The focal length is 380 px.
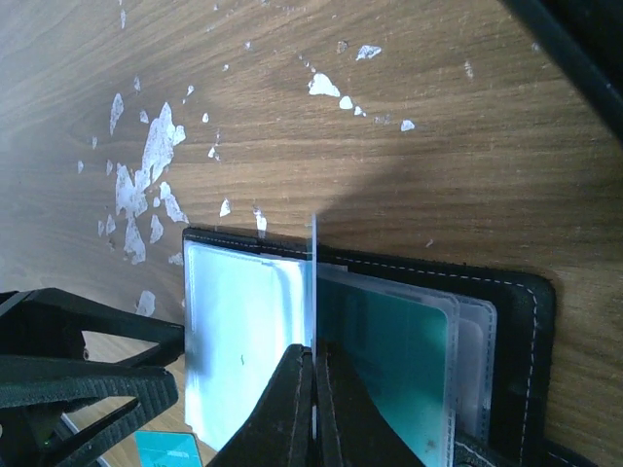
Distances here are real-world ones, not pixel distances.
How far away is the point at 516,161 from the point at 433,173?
0.069 feet

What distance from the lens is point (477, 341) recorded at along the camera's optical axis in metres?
0.097

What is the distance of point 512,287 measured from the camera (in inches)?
3.68

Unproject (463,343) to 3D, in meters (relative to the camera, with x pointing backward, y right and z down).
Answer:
(-0.098, 0.039, 0.028)

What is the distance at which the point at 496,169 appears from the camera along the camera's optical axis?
9.5cm

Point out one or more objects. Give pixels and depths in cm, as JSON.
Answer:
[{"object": "teal credit card", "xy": [167, 449], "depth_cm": 23.2}, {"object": "card holder", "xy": [516, 322], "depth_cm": 9.3}]

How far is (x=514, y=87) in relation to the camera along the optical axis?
0.296ft

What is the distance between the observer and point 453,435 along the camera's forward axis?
10.1 cm

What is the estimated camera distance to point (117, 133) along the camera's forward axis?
0.231 metres

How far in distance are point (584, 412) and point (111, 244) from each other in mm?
262

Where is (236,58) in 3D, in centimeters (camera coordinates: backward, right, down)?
(-15.4, -3.1, -7.1)

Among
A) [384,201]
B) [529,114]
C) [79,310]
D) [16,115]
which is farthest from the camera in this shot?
[16,115]

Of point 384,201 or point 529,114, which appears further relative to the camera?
point 384,201

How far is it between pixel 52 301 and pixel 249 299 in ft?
0.357

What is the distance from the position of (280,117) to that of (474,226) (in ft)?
0.261

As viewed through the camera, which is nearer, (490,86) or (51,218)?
(490,86)

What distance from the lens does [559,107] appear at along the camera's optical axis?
3.34 inches

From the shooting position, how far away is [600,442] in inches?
3.41
